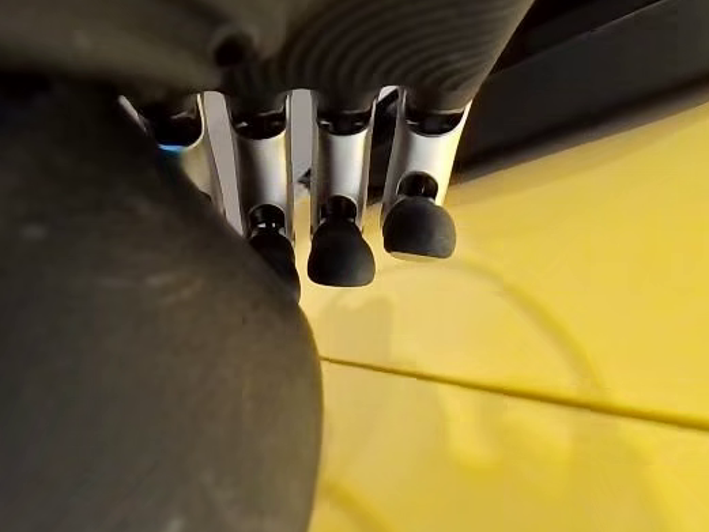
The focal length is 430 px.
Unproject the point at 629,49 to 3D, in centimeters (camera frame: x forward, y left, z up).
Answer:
(16.8, -9.7, 7.6)

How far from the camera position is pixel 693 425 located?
0.433 feet

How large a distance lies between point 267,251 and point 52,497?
0.300ft

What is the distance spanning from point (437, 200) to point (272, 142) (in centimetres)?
5.0

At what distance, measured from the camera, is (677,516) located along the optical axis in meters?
0.12

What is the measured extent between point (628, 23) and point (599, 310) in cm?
10.0

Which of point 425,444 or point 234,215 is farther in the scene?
point 425,444

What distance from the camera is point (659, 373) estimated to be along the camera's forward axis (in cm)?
14.4

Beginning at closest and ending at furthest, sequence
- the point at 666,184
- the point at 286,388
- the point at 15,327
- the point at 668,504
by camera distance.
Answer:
the point at 15,327
the point at 286,388
the point at 668,504
the point at 666,184

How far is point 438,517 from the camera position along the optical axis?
0.544ft

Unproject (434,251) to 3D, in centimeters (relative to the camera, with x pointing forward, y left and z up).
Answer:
(11.9, -2.1, 0.4)

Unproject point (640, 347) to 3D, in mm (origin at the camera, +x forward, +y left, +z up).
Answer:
(151, -93, -27)

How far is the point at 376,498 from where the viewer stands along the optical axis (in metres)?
0.19

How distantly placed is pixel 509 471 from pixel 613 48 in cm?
15.6

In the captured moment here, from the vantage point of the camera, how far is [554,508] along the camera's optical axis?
14.3cm

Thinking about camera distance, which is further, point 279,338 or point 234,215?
point 234,215

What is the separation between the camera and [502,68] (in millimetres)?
182

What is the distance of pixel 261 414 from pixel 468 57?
2.58 inches

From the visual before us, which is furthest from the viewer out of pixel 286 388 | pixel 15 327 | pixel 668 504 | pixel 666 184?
pixel 666 184

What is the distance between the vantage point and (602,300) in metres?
0.17

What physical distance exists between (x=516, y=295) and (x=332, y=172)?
0.10 m

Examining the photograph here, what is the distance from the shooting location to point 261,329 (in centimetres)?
6.4

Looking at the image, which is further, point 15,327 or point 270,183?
point 270,183
